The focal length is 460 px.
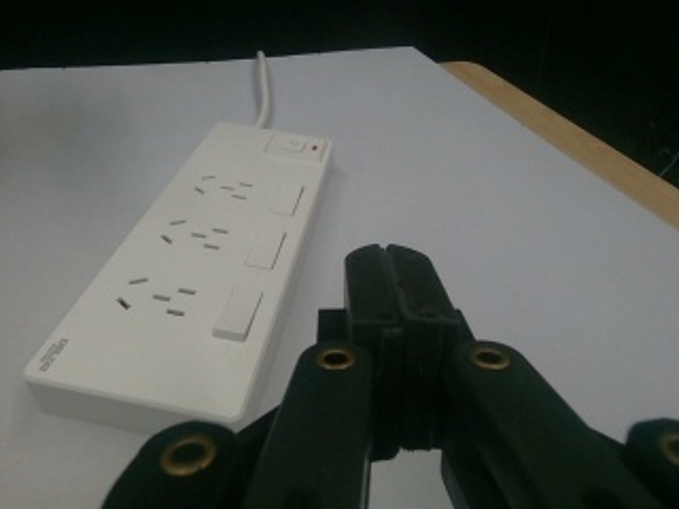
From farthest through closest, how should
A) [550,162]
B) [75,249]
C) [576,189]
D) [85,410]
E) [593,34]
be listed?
[593,34], [550,162], [576,189], [75,249], [85,410]

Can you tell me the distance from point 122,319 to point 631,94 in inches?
63.75

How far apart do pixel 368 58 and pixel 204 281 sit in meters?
0.400

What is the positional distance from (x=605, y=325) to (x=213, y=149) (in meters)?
0.260

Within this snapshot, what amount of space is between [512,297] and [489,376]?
214mm

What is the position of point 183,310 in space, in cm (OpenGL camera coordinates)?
(-6.9, -2.5, -20.3)

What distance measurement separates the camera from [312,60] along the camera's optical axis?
0.503 metres

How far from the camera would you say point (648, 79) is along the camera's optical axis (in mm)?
1350

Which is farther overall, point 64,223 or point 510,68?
point 510,68

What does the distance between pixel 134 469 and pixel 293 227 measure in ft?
0.665

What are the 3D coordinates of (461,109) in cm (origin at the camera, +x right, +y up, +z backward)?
(11.9, 14.2, -45.3)

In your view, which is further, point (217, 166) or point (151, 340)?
point (217, 166)

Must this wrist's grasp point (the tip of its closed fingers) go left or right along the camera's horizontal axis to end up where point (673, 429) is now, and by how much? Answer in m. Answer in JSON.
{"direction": "right", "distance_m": 0.035}

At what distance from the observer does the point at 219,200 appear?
0.864 feet

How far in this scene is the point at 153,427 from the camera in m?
0.179

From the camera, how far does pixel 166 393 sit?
0.174m

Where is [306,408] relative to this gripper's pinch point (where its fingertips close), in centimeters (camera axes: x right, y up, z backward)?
(-1.2, -1.4, 5.1)

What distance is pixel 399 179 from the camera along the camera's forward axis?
34.6 cm

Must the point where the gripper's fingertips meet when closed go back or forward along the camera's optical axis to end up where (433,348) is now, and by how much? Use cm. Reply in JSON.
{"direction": "back", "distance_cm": 3.4}

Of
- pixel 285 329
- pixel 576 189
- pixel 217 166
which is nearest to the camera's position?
pixel 285 329

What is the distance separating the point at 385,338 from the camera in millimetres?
78

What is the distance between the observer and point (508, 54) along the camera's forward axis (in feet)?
4.615

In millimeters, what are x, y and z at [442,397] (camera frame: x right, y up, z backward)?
(18, -25, -79)

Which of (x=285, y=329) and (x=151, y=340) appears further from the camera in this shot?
(x=285, y=329)

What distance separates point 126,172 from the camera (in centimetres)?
31.3

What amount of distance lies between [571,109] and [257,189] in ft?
4.849

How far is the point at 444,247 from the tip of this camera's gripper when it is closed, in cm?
19.1
